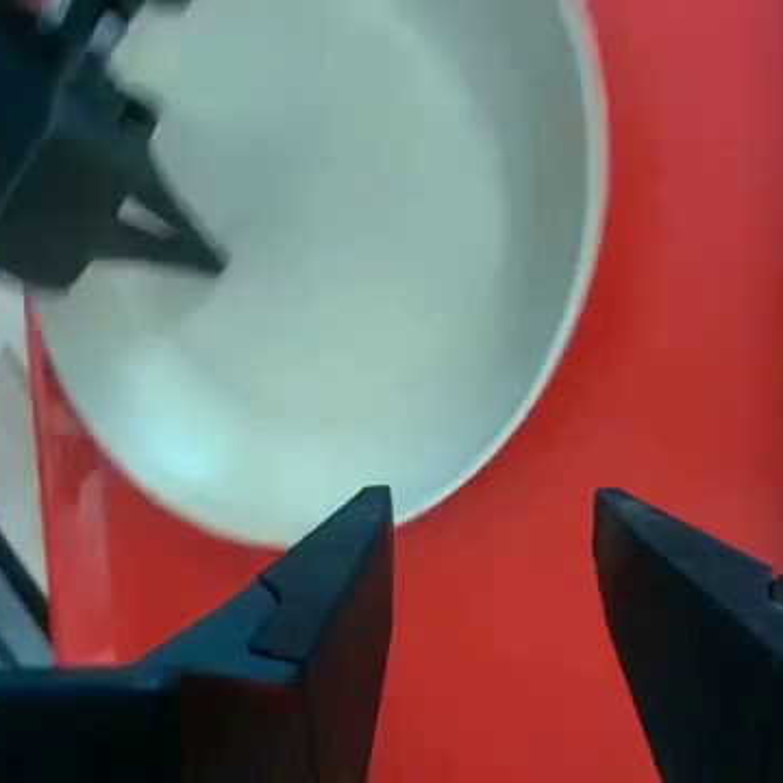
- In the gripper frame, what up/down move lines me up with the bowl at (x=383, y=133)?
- Up by 2.1 inches.
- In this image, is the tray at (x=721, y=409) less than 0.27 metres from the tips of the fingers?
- Yes.
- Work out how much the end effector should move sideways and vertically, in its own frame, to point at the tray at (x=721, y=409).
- Right by 3.0 inches, then down by 1.1 inches.
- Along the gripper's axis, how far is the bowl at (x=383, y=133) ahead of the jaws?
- About 7.0 inches.
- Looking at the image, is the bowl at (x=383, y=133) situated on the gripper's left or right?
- Left.
